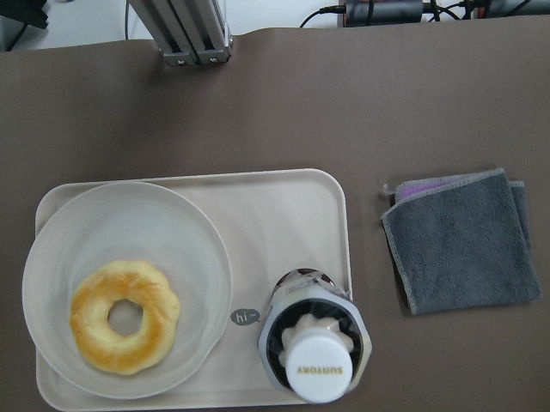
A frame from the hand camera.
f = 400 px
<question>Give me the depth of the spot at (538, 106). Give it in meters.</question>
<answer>Its depth is about 0.396 meters.</answer>
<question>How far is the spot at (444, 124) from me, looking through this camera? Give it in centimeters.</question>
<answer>That's 39.8 centimeters.</answer>
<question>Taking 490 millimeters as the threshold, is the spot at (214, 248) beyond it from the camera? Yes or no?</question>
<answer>no</answer>
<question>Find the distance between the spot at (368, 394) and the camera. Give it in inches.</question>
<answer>Approximately 14.8 inches.</answer>
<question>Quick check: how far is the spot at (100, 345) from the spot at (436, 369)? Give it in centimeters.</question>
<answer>31.4 centimeters</answer>
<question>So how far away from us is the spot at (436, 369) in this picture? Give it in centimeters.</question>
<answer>The depth is 37.5 centimeters.</answer>
